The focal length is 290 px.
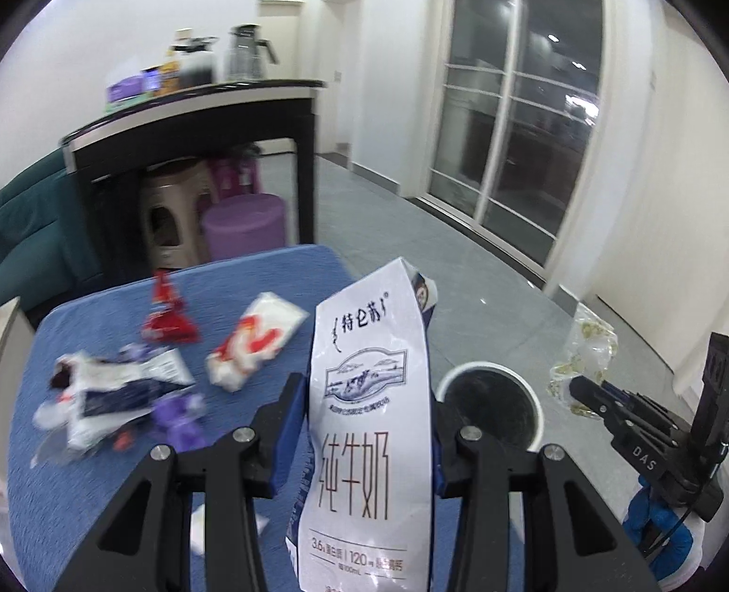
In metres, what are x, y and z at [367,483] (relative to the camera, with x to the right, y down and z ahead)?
(0.001, 0.058, 0.075)

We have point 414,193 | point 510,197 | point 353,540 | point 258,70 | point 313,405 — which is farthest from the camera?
point 414,193

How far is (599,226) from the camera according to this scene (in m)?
0.927

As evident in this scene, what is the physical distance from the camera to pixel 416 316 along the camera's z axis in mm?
99

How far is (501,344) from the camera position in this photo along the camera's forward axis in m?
0.988

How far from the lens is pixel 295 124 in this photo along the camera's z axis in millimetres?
719

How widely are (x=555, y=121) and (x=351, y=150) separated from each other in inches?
71.76

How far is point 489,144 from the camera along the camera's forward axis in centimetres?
145.8

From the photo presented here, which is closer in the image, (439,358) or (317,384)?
(317,384)

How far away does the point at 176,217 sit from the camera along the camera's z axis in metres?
0.922

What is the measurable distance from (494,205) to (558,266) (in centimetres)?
56.9

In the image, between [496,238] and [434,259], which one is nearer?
[434,259]

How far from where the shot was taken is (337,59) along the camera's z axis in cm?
240.2

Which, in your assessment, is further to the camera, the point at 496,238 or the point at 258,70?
the point at 496,238

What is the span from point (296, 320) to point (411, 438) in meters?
0.262

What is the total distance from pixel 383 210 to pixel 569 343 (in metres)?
1.737

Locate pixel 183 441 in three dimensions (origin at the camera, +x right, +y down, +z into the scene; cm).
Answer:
(-15.1, 12.1, 18.3)

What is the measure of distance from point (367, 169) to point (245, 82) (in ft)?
6.213

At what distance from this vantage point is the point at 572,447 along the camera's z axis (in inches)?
25.58

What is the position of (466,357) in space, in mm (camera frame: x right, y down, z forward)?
(350, 209, 930)

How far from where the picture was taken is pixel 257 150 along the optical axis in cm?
123.6

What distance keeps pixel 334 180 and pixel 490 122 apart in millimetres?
1327

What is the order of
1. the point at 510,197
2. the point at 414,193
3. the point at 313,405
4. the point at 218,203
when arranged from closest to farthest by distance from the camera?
the point at 313,405 < the point at 218,203 < the point at 510,197 < the point at 414,193
